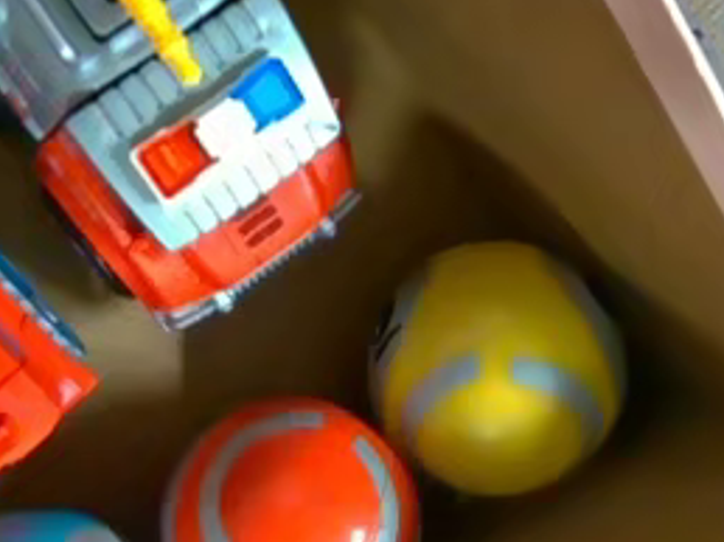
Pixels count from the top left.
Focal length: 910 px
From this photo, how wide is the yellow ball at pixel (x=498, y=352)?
It measures about 5.2 centimeters.
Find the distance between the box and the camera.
About 18.0 centimeters from the camera.
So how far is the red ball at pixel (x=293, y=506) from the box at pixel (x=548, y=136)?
Estimated: 8.9 centimeters.
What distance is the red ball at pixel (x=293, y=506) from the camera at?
18.4 centimeters, roughly.
